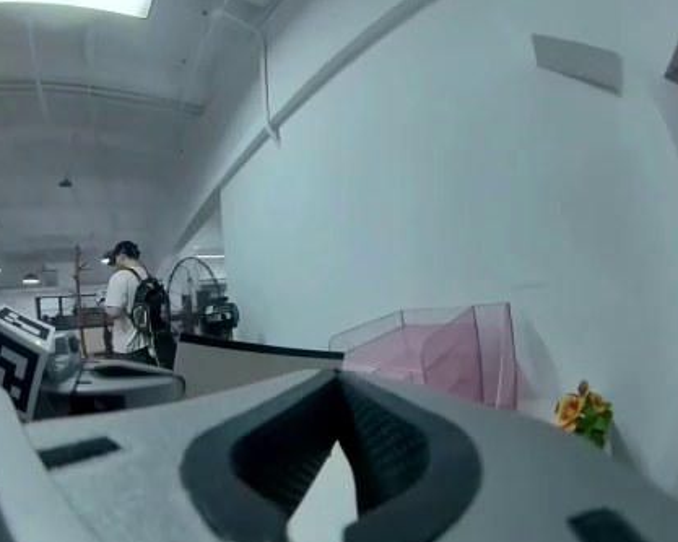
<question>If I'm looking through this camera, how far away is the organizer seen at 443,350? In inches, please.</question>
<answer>about 16.5 in</answer>
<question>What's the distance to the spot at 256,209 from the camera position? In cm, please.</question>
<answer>about 151.7 cm</answer>
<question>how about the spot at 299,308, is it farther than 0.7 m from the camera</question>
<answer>yes</answer>
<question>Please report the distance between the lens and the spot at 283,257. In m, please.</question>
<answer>about 1.307 m</answer>
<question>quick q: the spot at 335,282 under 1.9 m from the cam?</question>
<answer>yes</answer>
